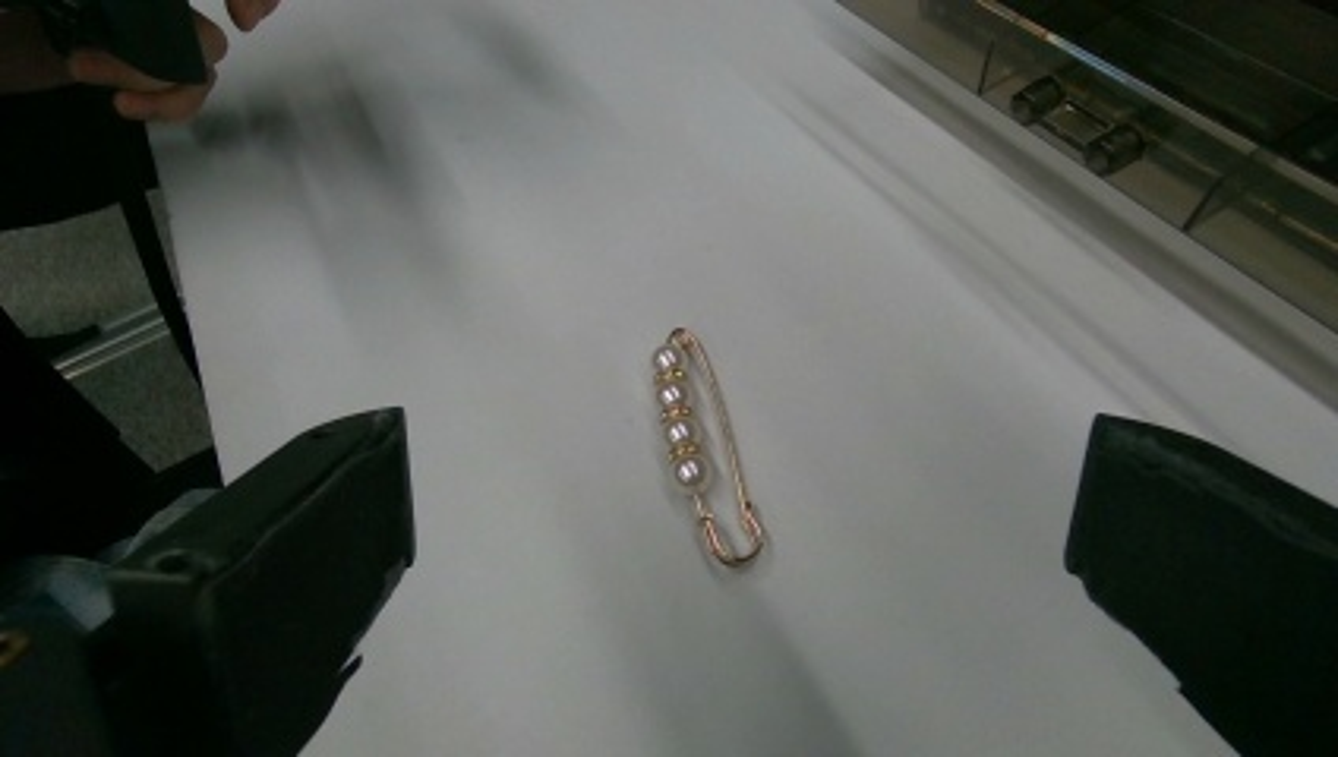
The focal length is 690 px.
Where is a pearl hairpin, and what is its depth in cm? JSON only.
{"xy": [689, 465], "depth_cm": 19.2}
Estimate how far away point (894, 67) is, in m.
0.274
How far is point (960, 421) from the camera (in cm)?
19.2
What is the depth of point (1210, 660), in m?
0.071
